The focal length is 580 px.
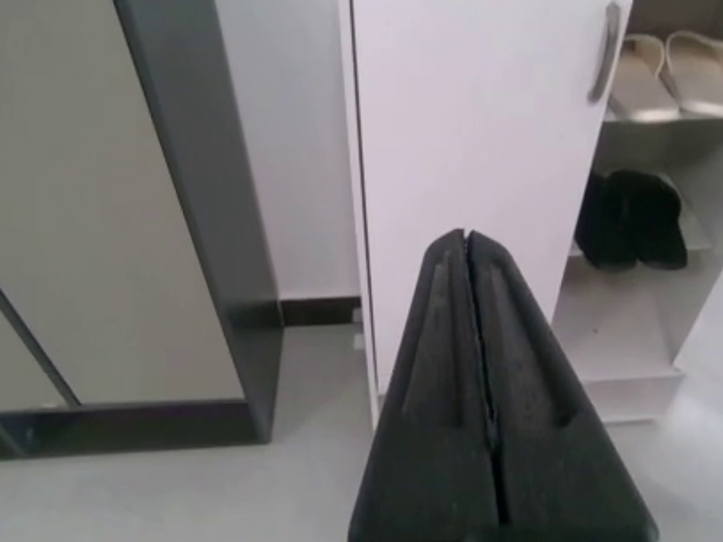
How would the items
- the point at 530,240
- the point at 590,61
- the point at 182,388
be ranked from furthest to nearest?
the point at 182,388
the point at 530,240
the point at 590,61

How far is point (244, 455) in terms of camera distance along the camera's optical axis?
2.878 feet

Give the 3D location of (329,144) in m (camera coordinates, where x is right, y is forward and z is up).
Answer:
(-0.042, 0.815, 0.174)

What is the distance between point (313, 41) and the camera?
71.8 cm

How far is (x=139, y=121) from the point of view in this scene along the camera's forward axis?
0.522 meters

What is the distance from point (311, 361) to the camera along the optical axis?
0.979 metres

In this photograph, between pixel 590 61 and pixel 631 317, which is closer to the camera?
pixel 590 61

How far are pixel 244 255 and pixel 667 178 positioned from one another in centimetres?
59.8

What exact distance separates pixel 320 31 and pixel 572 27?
1.123ft

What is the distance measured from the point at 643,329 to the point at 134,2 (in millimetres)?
759

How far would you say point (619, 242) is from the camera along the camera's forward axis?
68.8 cm

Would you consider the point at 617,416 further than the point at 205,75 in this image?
Yes

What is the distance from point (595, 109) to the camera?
1.677 ft

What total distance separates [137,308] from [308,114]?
325mm

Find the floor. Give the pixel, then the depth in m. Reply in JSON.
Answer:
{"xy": [208, 500], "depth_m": 0.835}

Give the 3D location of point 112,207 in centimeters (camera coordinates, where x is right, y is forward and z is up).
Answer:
(-23.6, 58.4, 6.1)

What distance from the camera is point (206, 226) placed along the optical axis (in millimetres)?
633

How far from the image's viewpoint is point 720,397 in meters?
0.886
